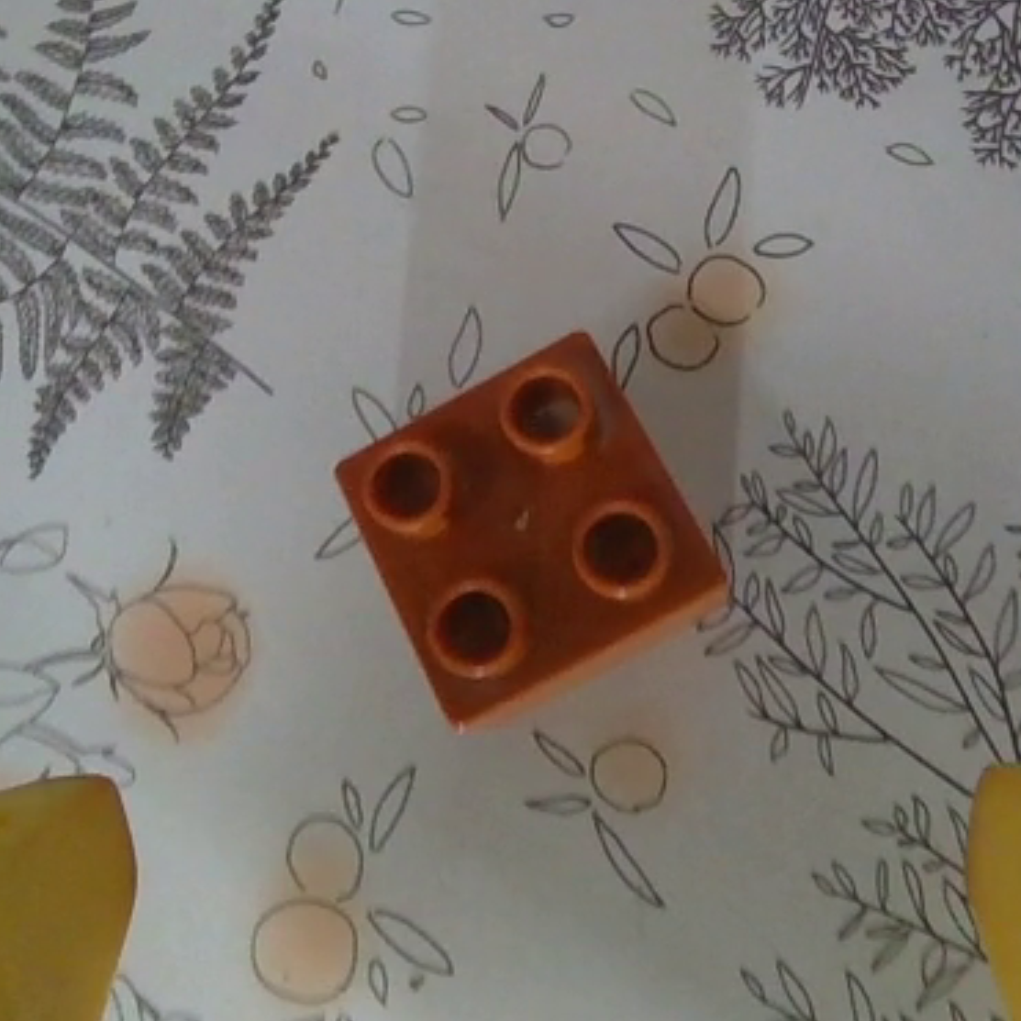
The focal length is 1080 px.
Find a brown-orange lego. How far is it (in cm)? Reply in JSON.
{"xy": [538, 546], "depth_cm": 10.9}
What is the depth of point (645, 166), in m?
0.140
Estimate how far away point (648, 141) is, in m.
0.141
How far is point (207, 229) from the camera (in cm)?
15.0
